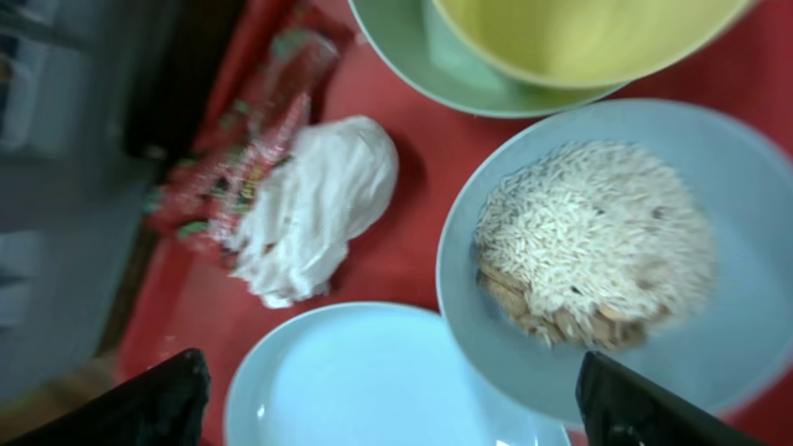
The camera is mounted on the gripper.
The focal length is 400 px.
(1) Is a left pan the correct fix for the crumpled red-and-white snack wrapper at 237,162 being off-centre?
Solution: yes
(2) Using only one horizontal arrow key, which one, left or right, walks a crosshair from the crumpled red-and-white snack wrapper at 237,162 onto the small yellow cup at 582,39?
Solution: right
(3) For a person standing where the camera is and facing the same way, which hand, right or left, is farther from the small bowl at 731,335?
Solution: left
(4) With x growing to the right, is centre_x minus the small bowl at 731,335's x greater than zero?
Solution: no
